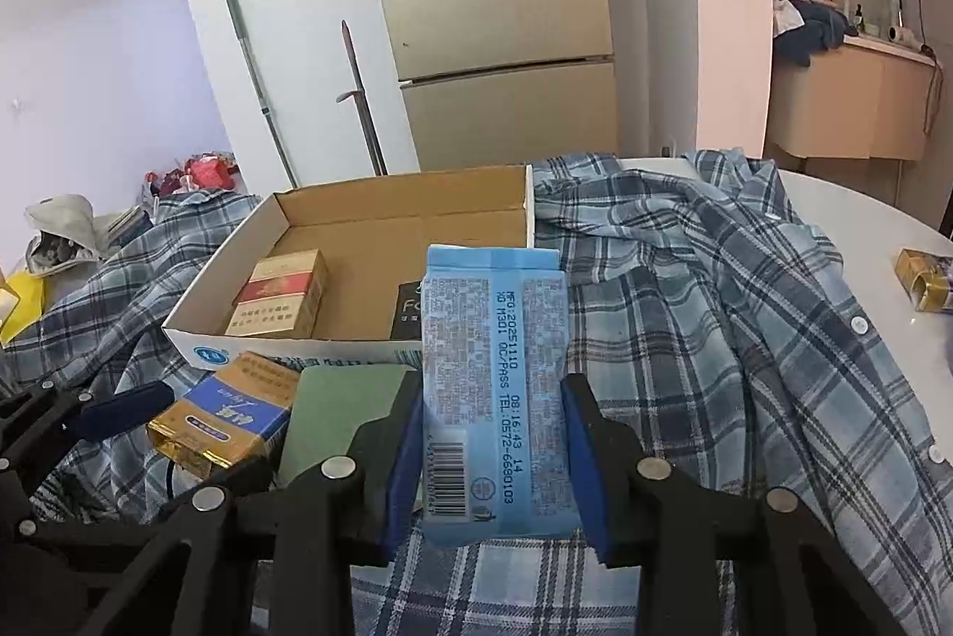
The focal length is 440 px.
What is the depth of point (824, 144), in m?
1.07
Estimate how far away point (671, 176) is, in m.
0.29
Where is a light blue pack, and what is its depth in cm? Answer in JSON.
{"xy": [497, 477], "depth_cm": 9.9}
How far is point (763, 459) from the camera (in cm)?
15.3
